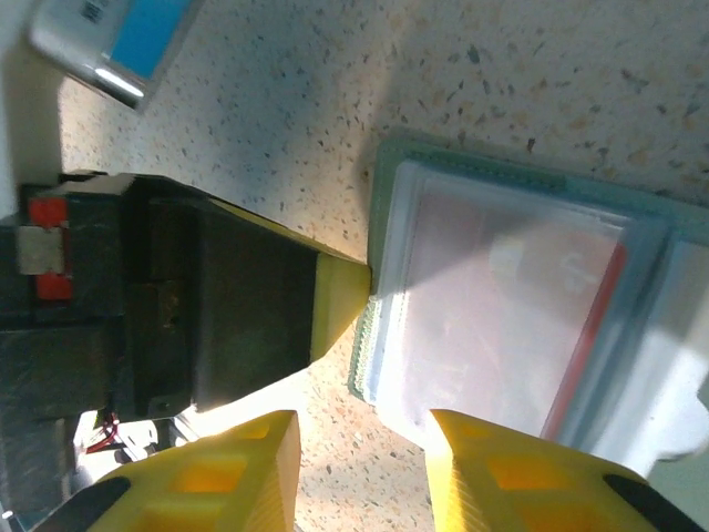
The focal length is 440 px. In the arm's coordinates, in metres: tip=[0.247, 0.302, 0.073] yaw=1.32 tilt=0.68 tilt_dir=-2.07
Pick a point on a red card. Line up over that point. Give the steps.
Red card: at (499, 321)
Spot straight below the gripper: (466, 342)
Error right in the image ~ 0.010 m
Error up in the image ~ 0.009 m
Image right, in the arm's axes = (cos(yaw), sin(yaw)) = (cos(1.32), sin(1.32)) = (0.248, 0.969)
Image up, in the arm's axes = (-sin(yaw), cos(yaw)) = (-0.969, 0.248)
Move = error right * image right + error up * image up = 0.010 * (0.248, 0.969) + 0.009 * (-0.969, 0.248) = (-0.006, 0.012) m
Target = tip + move = (0.247, 0.302) + (-0.006, 0.012) = (0.241, 0.314) m
Distance to move = sqrt((-0.006)**2 + 0.012**2) = 0.013 m
Lined up before the move (within 0.02 m)? 0.013 < 0.02, so yes
